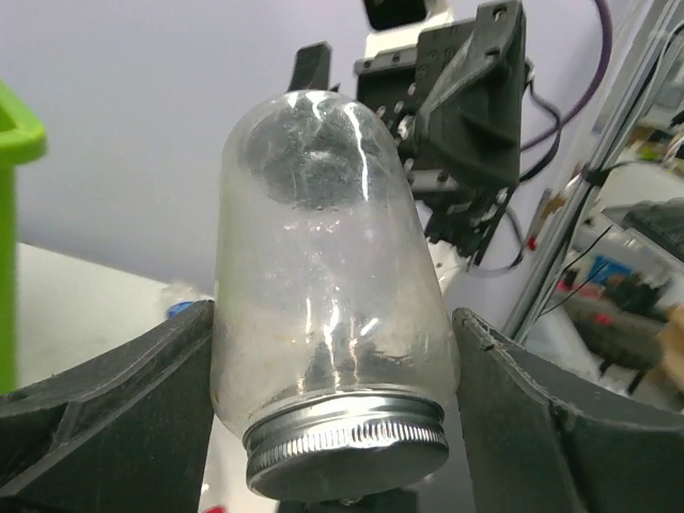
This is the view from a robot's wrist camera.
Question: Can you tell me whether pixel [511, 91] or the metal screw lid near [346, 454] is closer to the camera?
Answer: the metal screw lid near [346, 454]

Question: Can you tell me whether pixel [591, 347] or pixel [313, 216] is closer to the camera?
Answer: pixel [313, 216]

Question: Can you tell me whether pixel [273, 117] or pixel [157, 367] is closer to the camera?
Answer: pixel [157, 367]

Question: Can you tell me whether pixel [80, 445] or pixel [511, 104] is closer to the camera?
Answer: pixel [80, 445]

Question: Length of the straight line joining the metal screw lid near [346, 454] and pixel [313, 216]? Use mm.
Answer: 63 millimetres

